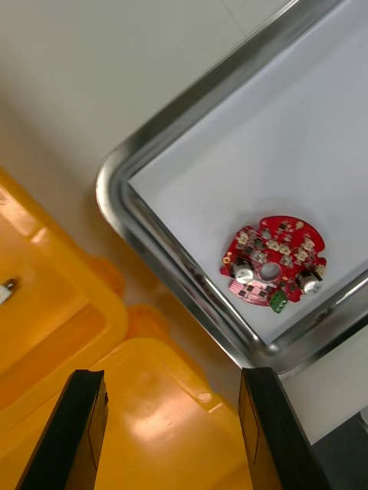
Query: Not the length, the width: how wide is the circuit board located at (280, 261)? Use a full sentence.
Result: The physical width of the circuit board located at (280, 261) comes out to 0.086 meters.
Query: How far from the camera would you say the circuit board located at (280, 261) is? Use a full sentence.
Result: The photo places the circuit board located at (280, 261) at a depth of 0.267 meters.
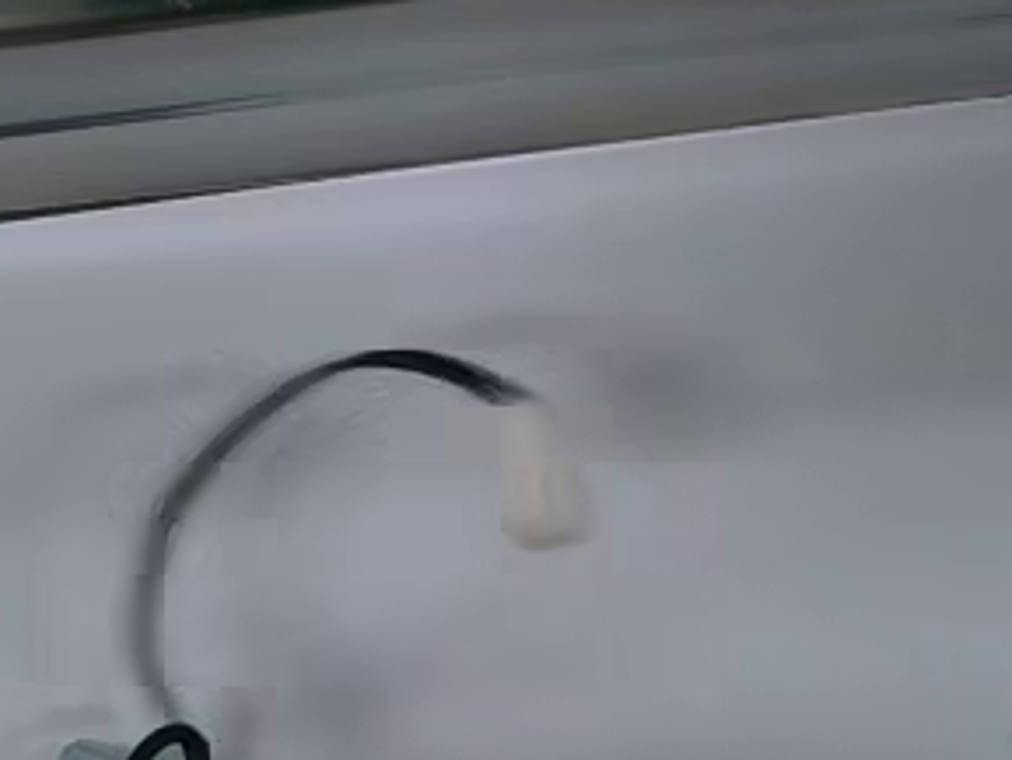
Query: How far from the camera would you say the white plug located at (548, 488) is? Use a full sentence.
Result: The photo places the white plug located at (548, 488) at a depth of 0.109 meters.
